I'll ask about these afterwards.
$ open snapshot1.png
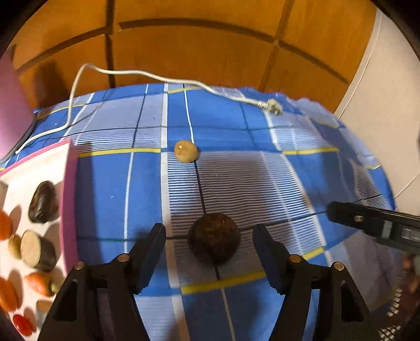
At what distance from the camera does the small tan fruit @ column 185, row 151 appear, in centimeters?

17.3

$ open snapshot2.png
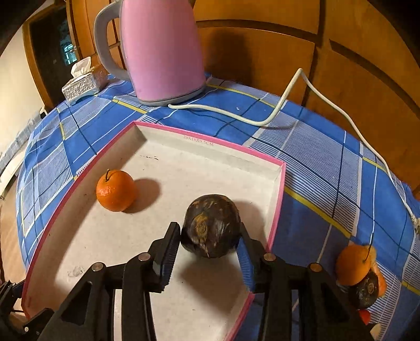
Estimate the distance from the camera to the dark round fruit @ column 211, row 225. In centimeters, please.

9.9

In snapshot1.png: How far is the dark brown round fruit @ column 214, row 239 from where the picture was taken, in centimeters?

11.8

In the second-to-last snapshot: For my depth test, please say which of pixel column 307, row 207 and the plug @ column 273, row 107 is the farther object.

plug @ column 273, row 107

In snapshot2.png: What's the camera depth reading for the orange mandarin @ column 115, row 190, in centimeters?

12.1

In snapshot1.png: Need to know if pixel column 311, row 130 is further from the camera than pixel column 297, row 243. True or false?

true

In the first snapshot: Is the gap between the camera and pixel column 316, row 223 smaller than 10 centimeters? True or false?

false

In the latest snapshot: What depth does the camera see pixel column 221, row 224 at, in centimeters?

9.9

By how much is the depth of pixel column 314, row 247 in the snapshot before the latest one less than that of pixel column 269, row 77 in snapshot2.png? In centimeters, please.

12.5

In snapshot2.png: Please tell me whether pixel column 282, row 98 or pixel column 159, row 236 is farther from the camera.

pixel column 282, row 98

